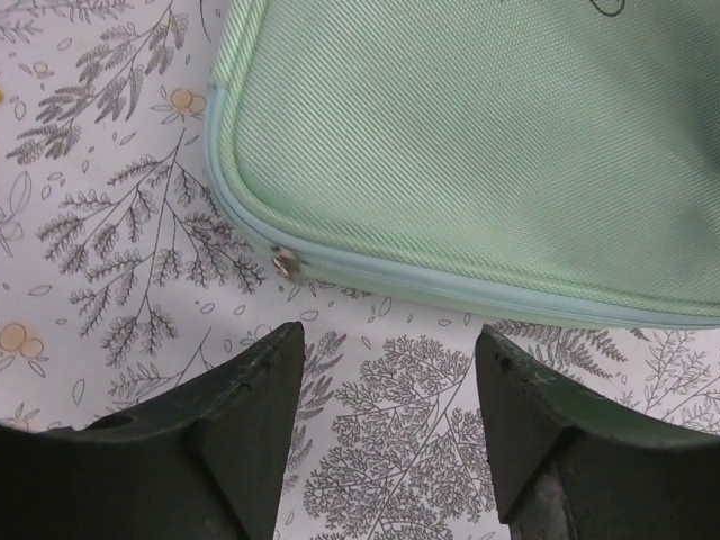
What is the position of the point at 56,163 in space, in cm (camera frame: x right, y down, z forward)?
(-14.6, -5.1, 24.4)

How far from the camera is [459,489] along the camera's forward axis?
242mm

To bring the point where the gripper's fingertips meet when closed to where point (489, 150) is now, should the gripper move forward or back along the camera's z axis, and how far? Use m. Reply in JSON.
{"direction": "forward", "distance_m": 0.024}

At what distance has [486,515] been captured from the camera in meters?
0.241

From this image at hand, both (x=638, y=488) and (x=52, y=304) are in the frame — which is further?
(x=52, y=304)

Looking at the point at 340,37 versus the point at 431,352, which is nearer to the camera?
the point at 340,37

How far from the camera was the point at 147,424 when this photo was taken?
7.4 centimetres

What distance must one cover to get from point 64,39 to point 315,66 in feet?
0.545

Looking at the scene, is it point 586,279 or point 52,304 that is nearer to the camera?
point 586,279

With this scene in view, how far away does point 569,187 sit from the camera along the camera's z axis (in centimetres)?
17.5

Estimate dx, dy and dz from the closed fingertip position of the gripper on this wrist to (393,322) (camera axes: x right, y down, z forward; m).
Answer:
(0.009, 0.006, 0.099)

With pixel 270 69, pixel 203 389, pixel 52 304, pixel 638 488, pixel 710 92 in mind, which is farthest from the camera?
pixel 52 304

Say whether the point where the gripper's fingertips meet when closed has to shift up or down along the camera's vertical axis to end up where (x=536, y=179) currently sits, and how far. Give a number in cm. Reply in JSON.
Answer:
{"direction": "up", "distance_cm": 5.4}

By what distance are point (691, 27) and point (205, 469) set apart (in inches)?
8.73

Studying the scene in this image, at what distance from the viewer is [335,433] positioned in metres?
0.240

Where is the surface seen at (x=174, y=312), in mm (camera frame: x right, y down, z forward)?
(-89, 21, 241)

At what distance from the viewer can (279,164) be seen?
0.156 meters

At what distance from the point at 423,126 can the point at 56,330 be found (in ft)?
0.638

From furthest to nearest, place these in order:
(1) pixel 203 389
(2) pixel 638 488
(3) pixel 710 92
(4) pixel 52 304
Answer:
(4) pixel 52 304 > (3) pixel 710 92 > (1) pixel 203 389 > (2) pixel 638 488

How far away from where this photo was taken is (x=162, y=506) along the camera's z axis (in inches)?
2.45

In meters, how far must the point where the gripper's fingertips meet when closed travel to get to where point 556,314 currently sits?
0.063

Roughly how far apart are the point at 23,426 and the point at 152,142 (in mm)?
146

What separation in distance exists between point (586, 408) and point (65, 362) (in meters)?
0.235

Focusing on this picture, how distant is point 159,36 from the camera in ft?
0.835

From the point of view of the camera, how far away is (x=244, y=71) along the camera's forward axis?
156 mm

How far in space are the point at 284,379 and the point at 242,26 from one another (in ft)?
0.364

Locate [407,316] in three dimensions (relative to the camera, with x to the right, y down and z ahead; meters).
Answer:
(0.025, 0.024, 0.249)
